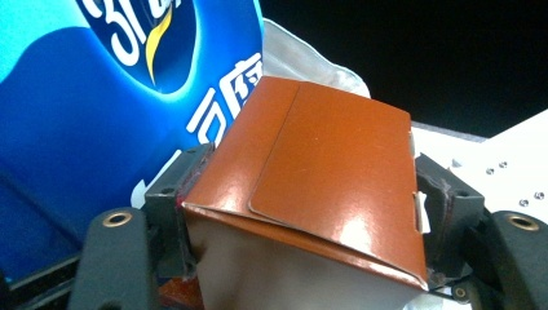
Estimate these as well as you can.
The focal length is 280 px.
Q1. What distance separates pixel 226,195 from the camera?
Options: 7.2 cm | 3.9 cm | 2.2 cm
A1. 7.2 cm

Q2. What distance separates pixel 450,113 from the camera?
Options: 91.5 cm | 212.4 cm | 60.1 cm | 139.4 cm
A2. 60.1 cm

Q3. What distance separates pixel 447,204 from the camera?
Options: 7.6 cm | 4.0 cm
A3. 7.6 cm

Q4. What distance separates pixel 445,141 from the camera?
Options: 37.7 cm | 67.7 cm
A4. 37.7 cm

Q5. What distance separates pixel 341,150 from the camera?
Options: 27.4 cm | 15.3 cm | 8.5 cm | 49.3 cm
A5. 8.5 cm

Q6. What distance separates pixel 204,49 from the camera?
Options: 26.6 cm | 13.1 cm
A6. 13.1 cm

